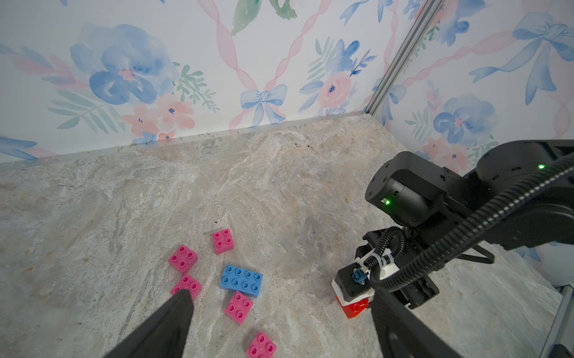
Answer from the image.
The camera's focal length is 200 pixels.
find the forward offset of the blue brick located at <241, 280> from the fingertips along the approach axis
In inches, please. 6.3 in
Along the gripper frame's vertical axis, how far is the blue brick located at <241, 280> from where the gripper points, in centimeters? down by 19.2 cm
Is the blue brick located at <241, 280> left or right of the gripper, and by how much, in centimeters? left by 6.7 cm
